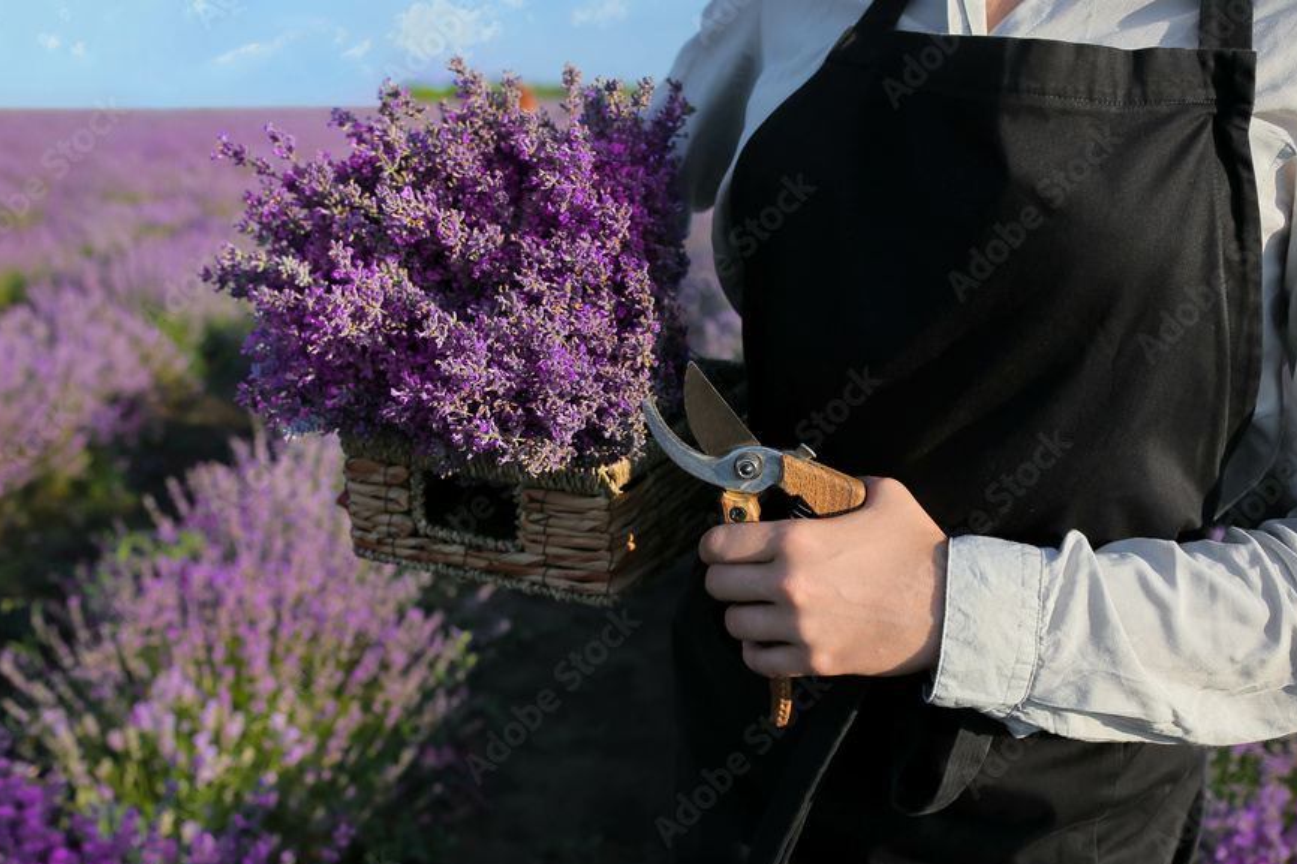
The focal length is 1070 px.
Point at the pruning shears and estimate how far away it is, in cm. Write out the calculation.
Pixel: (751, 475)
Opposite edges: (688, 364), (790, 720)
Size in pixels = √((790 - 688)² + (720 - 364)²) = 370 px
Real size ≈ 21.3 cm
Distance from the camera = focal length × real size / size in pixels = 1070 × 21.3 / 370 = 61.6 cm
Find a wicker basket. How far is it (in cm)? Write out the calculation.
Pixel: (533, 514)
Opposite edges: (351, 523), (716, 505)
Size in pixels = √((716 - 351)² + (523 - 505)²) = 365 px
Real size ≈ 25.8 cm
Distance from the camera = focal length × real size / size in pixels = 1070 × 25.8 / 365 = 75.6 cm
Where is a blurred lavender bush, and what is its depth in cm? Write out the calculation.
Pixel: (247, 667)
Opposite edges: (9, 649), (454, 703)
Size in pixels = √((454 - 9)² + (703 - 649)²) = 448 px
Real size ≈ 61.4 cm
Distance from the camera = focal length × real size / size in pixels = 1070 × 61.4 / 448 = 146.6 cm
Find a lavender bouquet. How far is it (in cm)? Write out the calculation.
Pixel: (469, 274)
Opposite edges: (208, 279), (680, 247)
Size in pixels = √((680 - 208)² + (279 - 247)²) = 473 px
Real size ≈ 30.3 cm
Distance from the camera = focal length × real size / size in pixels = 1070 × 30.3 / 473 = 68.5 cm
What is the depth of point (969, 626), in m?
0.555
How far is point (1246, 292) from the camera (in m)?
0.575
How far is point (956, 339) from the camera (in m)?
0.602
